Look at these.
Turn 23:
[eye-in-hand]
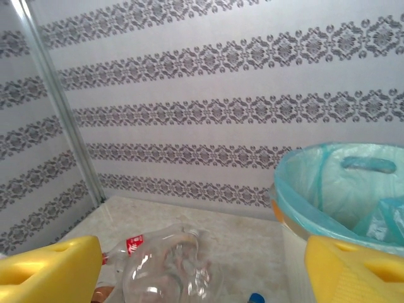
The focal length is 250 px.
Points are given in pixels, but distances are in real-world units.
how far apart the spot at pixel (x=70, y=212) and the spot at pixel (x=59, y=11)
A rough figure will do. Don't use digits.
sixty-eight centimetres

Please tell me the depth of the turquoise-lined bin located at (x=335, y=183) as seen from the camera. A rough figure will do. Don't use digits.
forty-nine centimetres

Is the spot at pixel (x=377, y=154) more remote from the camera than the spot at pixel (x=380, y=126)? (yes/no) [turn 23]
no

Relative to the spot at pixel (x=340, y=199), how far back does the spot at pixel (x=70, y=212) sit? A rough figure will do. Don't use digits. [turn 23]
forty-five centimetres

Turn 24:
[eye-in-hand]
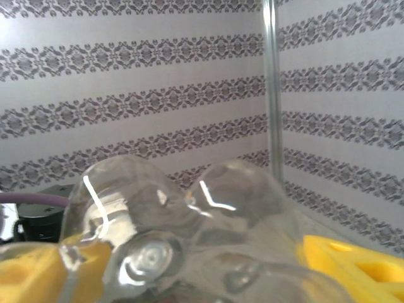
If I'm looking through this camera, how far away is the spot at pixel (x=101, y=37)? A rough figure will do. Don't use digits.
sixty-four centimetres

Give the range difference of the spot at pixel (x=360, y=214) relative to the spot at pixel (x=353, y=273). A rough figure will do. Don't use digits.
sixty-three centimetres

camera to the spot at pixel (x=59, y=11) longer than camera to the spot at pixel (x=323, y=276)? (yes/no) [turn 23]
yes

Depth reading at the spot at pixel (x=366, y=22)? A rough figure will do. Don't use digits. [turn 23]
forty-seven centimetres

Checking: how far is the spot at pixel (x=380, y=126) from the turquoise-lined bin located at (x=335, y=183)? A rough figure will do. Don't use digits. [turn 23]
eighteen centimetres

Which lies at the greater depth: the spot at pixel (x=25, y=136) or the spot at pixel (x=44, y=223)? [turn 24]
the spot at pixel (x=25, y=136)

